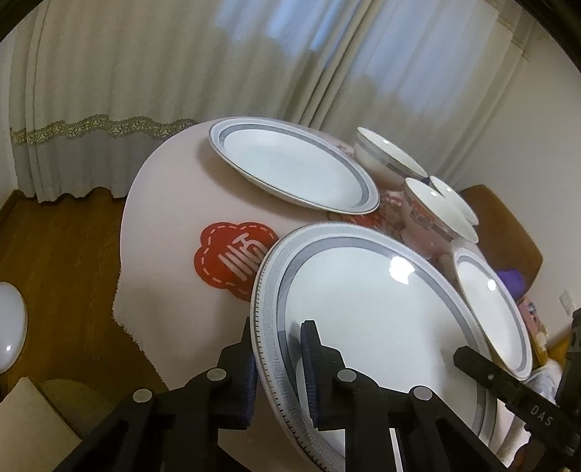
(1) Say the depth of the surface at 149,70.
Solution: About 0.749 m
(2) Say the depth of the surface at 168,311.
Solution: About 0.144 m
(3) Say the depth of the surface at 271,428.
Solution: About 0.106 m
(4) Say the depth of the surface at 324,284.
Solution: About 0.163 m
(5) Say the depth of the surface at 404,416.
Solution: About 0.059 m
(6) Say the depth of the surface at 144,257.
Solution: About 0.165 m
